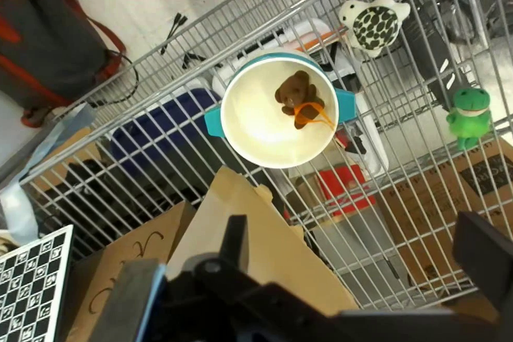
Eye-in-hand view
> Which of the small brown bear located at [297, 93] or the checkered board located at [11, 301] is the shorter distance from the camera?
small brown bear
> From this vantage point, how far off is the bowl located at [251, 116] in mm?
436
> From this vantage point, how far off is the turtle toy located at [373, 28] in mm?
383
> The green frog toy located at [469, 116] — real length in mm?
72
